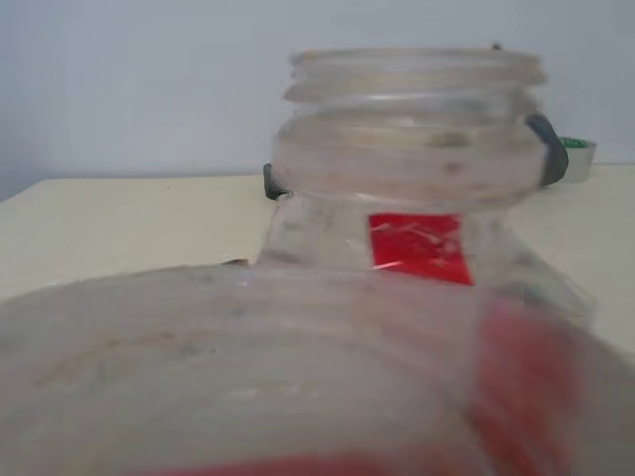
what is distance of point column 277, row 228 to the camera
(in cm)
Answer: About 33.9 cm.
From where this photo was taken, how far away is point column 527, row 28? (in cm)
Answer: About 46.7 cm.
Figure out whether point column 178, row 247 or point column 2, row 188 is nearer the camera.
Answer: Point column 178, row 247.
